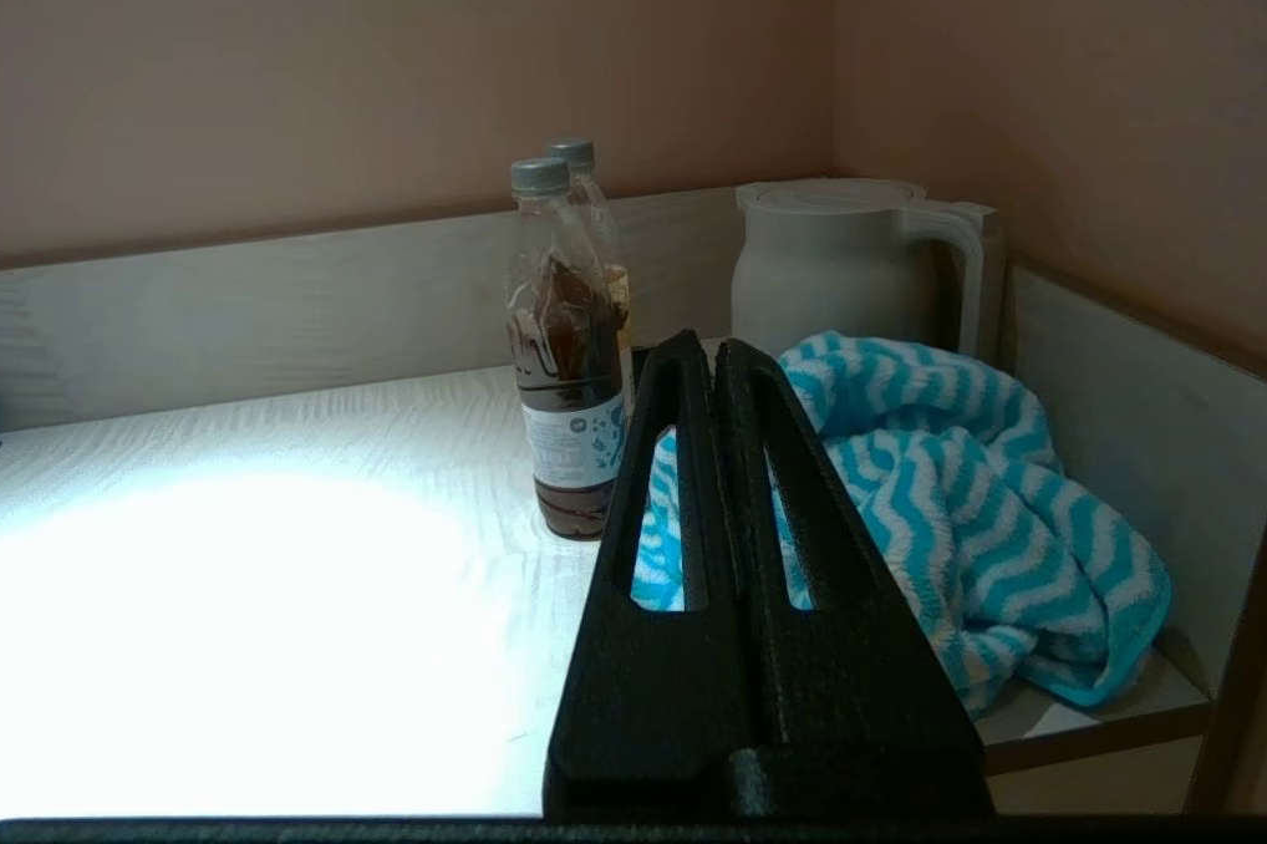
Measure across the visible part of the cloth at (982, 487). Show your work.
Actual span ≈ 19.6 cm
Endpoints: (903, 342), (1100, 702)
Span in pixels = sqrt((1100 - 903)^2 + (702 - 342)^2) = 410 px
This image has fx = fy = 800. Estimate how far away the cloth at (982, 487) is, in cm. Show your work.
Depth = focal length * actual span / span in pixels = 800 * 19.6 / 410 = 38.2 cm
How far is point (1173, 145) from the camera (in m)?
0.36
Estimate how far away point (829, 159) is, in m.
0.78
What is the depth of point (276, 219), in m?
0.74
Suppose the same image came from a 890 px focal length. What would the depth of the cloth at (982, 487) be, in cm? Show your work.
Depth = focal length * actual span / span in pixels = 890 * 19.6 / 410 = 42.5 cm
